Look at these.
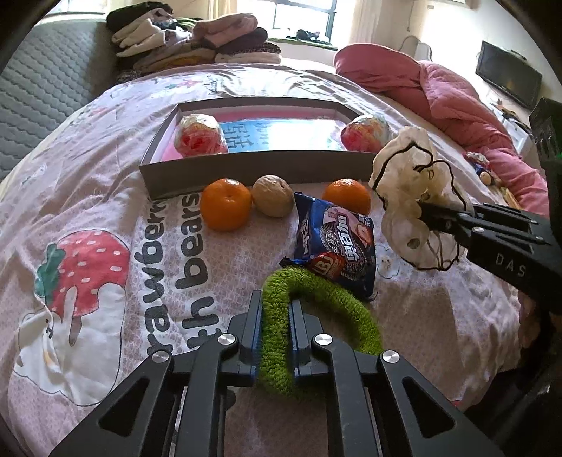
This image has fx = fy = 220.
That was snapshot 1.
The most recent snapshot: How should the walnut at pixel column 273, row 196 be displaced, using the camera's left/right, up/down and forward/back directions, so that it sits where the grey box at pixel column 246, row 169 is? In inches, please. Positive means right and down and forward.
[-1.0, -1.3, 1.3]
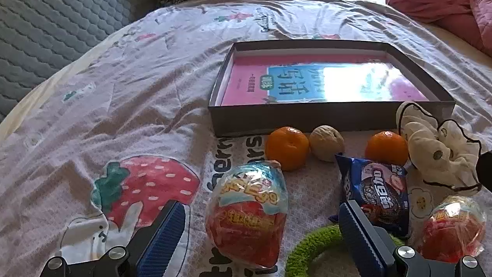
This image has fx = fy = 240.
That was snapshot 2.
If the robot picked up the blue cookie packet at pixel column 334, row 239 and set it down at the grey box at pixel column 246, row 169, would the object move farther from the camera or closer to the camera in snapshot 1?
farther
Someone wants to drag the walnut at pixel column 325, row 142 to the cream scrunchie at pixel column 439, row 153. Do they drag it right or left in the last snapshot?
right
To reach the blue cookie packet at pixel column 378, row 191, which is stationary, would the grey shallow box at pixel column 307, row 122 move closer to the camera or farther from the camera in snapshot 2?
closer
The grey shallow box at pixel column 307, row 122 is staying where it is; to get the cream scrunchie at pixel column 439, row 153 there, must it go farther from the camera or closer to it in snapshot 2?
farther
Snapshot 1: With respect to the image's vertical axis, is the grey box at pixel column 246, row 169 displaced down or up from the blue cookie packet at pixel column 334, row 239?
up
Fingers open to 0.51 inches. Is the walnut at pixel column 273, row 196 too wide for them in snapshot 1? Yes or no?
Yes.
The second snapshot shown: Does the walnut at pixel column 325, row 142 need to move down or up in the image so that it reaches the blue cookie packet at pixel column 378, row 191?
down
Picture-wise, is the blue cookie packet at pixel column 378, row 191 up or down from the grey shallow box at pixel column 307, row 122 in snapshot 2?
down
